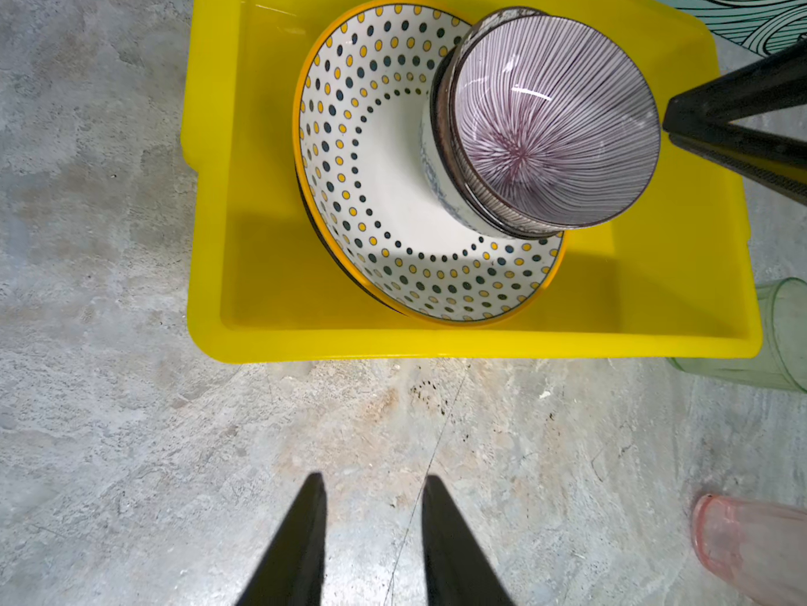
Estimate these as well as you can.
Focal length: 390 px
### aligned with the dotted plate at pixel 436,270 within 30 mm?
no

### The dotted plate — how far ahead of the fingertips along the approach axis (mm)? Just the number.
170

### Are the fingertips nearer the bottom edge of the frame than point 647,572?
no

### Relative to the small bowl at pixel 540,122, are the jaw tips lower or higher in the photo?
lower

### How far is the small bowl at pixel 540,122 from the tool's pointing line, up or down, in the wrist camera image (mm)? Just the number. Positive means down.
-54

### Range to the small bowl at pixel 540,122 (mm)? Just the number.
245

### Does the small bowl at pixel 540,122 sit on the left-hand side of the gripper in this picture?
no

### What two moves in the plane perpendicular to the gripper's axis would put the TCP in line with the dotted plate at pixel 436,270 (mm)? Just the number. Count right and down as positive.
(45, 31)

